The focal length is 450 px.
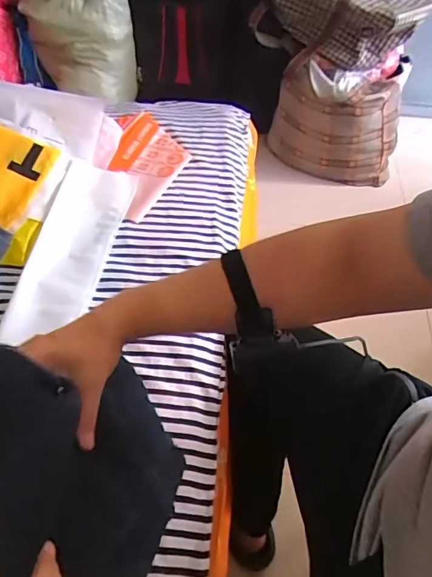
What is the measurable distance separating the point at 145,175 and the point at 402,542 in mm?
759

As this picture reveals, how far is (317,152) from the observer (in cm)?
157.2

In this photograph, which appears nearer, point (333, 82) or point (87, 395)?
point (87, 395)

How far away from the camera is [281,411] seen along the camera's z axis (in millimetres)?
701

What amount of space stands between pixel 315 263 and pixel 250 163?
613 millimetres

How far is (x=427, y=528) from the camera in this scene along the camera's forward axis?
31.5 cm

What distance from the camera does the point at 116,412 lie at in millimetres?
484

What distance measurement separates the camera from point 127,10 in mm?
1484

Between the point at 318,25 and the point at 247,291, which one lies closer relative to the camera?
the point at 247,291

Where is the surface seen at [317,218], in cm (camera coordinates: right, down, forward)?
(36.7, -25.4, 163.9)

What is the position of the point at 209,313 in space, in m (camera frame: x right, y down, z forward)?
(-0.007, 0.024, 0.437)

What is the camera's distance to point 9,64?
1636mm

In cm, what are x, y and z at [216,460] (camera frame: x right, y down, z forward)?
(0.1, 23.5, 61.8)

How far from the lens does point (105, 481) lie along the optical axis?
423 mm

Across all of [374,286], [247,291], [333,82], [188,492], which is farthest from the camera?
[333,82]

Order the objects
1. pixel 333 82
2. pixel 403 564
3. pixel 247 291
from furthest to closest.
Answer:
1. pixel 333 82
2. pixel 247 291
3. pixel 403 564

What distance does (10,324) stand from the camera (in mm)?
706

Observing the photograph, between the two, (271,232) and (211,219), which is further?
(271,232)

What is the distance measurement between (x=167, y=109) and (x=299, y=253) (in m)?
0.77

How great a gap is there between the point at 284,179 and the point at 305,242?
4.120 ft

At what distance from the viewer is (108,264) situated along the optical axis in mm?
777

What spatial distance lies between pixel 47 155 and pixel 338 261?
0.66m

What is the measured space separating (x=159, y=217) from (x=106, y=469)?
510mm
